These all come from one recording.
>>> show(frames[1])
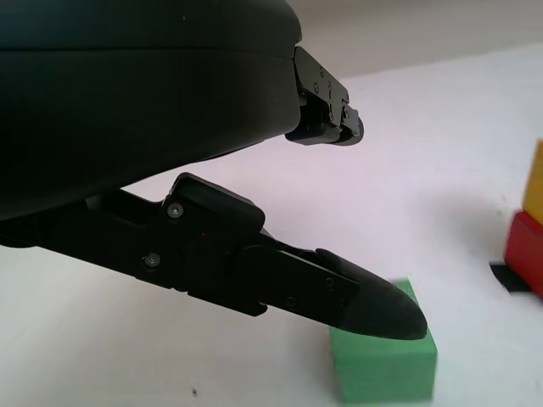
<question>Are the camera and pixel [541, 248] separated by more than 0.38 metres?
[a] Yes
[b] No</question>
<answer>b</answer>
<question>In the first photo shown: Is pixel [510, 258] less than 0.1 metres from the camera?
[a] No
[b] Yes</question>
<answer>a</answer>
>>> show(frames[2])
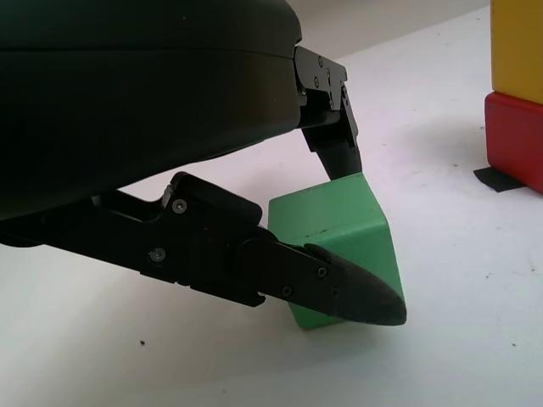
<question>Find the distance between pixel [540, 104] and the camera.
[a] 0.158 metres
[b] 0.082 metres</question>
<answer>a</answer>
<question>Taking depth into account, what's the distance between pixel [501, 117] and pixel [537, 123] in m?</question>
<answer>0.022 metres</answer>
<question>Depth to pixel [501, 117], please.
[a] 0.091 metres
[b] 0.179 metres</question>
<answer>b</answer>
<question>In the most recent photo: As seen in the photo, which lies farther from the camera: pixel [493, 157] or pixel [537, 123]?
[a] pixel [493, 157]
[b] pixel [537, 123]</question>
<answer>a</answer>
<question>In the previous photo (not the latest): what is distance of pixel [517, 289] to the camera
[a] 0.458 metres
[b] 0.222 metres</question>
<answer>b</answer>
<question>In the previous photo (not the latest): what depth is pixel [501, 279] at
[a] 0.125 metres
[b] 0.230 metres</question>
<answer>b</answer>
